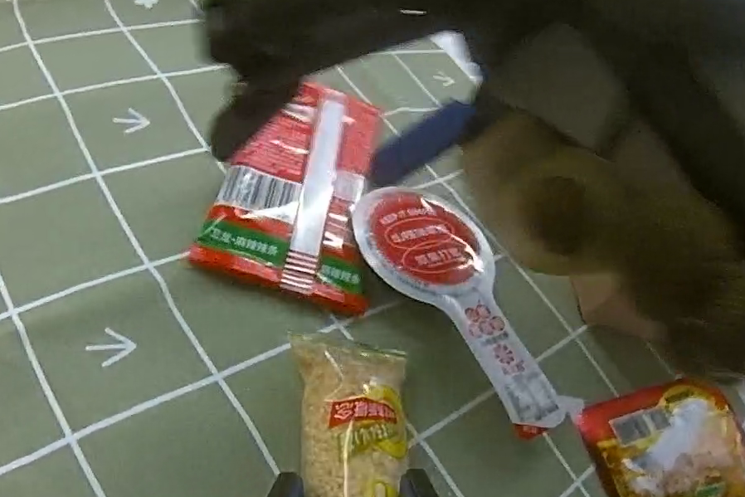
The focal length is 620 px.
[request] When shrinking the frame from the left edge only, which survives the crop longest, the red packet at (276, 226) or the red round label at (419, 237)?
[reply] The red round label.
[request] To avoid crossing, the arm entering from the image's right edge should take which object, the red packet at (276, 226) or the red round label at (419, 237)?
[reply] The red round label.
